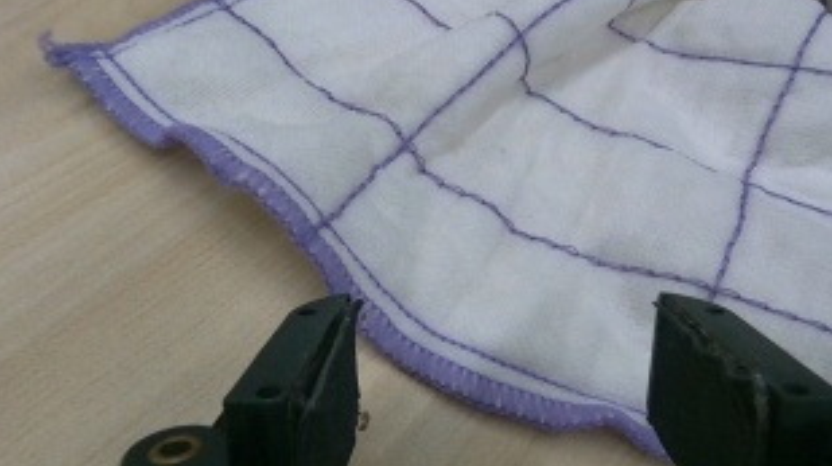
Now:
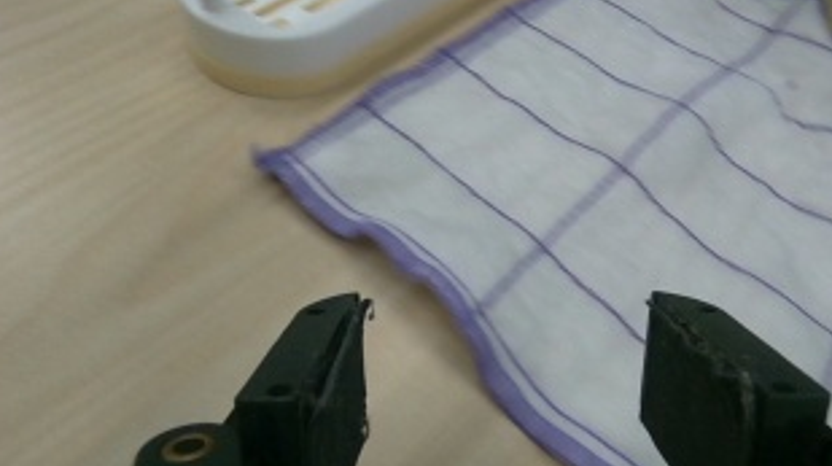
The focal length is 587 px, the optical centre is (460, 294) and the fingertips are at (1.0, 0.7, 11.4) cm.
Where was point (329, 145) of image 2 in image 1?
[153, 40]
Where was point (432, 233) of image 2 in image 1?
[271, 139]
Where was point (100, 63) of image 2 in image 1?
out of view
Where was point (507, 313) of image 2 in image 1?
[362, 226]
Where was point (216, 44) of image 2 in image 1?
out of view
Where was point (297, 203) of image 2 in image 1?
[103, 104]
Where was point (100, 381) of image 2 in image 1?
out of view
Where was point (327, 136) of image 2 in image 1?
[156, 31]
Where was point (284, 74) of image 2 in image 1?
out of view
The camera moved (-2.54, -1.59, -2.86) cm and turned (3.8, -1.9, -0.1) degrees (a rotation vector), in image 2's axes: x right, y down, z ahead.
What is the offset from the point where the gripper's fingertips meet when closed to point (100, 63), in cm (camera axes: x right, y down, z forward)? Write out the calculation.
In image 1: out of view, so can't triangulate
Depth ≈ 20.7 cm
Right of the camera = (x - centre x) · depth / focal length = (100 - 460) · 20.7 / 587 = -12.7 cm
Down from the camera = (y - centre y) · depth / focal length = (63 - 294) · 20.7 / 587 = -8.1 cm
Offset = (right, down, depth) - fingertips = (-12.7, -8.1, 20.7) - (1.0, 0.7, 11.4) = (-13.7, -8.8, 9.3) cm
Between the fingers? no
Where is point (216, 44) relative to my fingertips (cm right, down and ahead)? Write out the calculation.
In image 1: out of view, so can't triangulate
Depth ≈ 19.6 cm
Right of the camera = (x - centre x) · depth / focal length = (216 - 460) · 19.6 / 587 = -8.1 cm
Down from the camera = (y - centre y) · depth / focal length = (44 - 294) · 19.6 / 587 = -8.3 cm
Offset = (right, down, depth) - fingertips = (-8.1, -8.3, 19.6) - (1.0, 0.7, 11.4) = (-9.1, -9.0, 8.2) cm
Between the fingers? no
